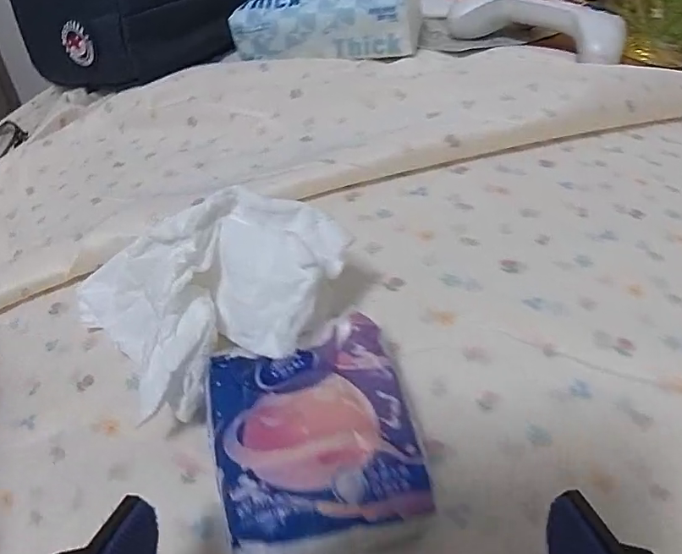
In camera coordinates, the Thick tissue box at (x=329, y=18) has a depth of 348 millimeters.
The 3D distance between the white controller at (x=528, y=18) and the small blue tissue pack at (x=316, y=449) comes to 400 millimeters.
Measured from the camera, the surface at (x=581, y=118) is 267 millimeters away.
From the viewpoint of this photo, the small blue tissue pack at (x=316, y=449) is 127 millimeters away.
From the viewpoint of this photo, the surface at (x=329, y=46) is 365 millimeters away.
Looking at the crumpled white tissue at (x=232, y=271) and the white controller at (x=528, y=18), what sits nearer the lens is the crumpled white tissue.
